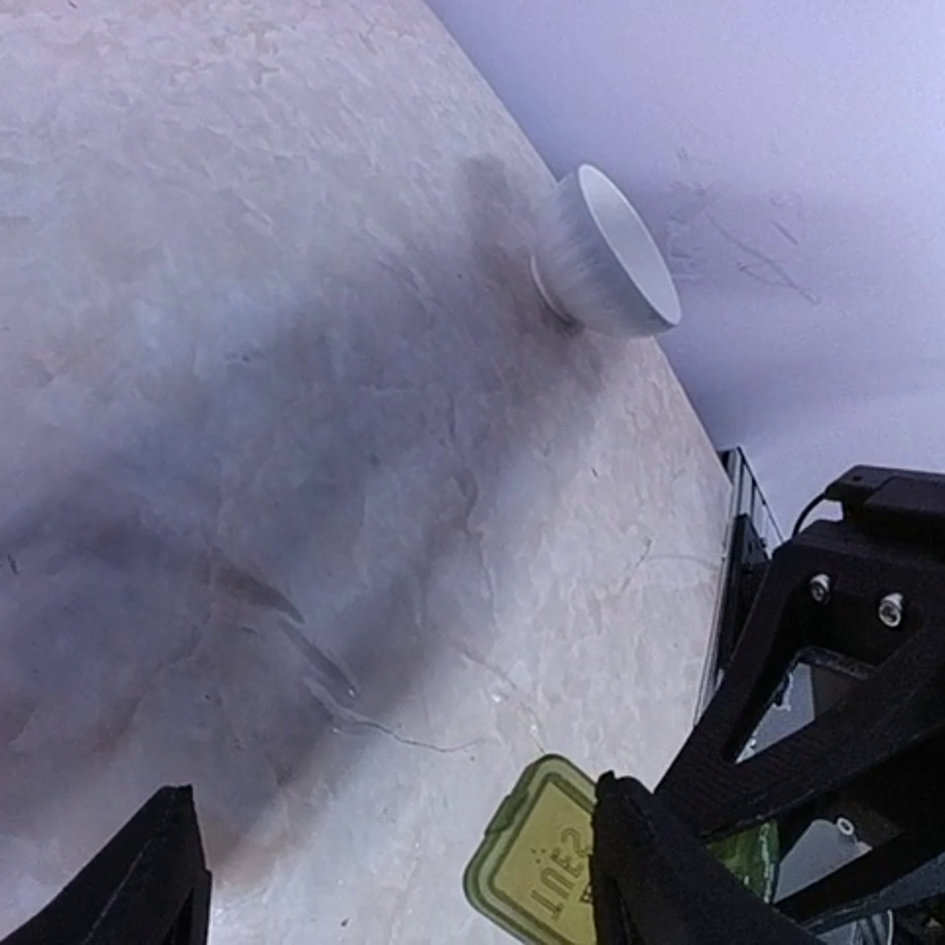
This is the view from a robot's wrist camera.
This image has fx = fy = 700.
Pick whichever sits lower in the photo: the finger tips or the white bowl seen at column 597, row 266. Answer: the finger tips
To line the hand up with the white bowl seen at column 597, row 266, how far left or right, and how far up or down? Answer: right 4.7 inches, up 1.1 inches
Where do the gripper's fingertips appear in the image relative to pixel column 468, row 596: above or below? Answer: below
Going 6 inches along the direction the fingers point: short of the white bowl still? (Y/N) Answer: Y
